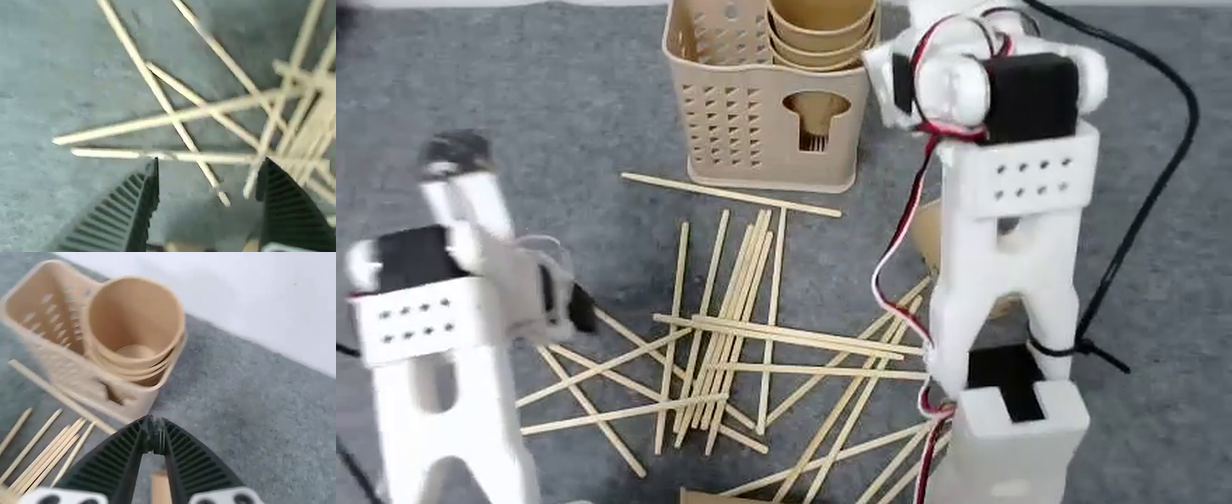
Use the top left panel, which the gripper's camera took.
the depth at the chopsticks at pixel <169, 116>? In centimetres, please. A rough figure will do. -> I'd estimate 22 centimetres.
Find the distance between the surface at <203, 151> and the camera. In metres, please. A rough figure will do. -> Roughly 0.23 metres from the viewpoint.
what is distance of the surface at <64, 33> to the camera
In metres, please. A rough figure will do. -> It's about 0.21 metres away.
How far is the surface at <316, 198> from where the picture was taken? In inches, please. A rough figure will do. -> 9 inches from the camera.
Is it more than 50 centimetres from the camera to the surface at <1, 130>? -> Nope.
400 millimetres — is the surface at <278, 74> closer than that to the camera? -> Yep.
